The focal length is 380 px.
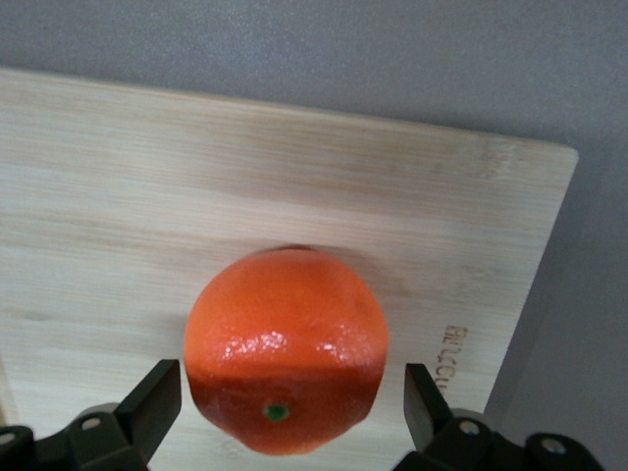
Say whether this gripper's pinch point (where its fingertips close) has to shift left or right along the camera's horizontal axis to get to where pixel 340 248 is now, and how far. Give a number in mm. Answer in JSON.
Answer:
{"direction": "right", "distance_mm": 20}

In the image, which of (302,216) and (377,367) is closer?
(377,367)

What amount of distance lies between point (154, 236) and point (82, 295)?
4.8 centimetres

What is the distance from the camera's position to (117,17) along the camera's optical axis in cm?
14.3

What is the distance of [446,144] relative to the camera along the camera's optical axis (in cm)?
14.7

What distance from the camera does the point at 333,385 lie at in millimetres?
121

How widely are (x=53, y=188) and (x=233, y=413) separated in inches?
4.59

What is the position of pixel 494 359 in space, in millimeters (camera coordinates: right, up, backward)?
(85, -58, -182)

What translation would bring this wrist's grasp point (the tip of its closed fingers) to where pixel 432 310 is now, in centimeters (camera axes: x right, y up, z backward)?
(6.3, 3.0, -0.9)

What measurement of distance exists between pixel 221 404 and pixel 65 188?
0.109 meters

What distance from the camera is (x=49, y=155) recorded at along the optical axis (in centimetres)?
15.0

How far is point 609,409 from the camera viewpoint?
207 mm

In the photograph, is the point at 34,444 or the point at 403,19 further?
the point at 403,19

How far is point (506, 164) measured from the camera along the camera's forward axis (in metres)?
0.149

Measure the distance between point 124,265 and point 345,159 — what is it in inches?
4.20

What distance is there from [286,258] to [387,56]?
88mm

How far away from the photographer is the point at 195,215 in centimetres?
15.8

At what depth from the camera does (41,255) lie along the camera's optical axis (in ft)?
0.544

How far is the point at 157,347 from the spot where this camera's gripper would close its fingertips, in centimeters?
7.0

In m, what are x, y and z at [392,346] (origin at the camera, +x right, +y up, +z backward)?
(0.036, -0.051, -0.180)

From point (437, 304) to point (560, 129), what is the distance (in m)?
0.090

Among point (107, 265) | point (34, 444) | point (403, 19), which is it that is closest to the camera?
point (34, 444)

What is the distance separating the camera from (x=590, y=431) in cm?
21.2

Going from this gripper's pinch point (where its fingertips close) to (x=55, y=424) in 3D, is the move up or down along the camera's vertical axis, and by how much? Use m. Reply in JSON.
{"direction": "down", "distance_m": 0.037}

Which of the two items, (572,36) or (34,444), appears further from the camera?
(572,36)

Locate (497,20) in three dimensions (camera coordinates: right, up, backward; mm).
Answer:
(68, 83, -143)

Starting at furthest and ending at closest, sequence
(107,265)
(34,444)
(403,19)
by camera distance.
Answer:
(107,265) > (403,19) > (34,444)
